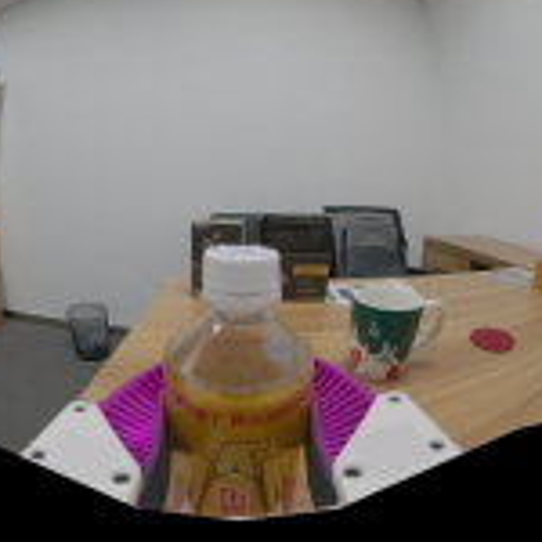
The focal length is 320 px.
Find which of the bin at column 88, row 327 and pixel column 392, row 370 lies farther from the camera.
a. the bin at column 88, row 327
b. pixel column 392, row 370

a

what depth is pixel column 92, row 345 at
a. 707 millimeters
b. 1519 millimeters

b

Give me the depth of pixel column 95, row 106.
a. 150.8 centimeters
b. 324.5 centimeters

a

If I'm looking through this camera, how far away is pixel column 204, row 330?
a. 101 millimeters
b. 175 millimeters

a

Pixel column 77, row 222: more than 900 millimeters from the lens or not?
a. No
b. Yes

b

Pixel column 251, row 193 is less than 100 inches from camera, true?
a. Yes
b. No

a

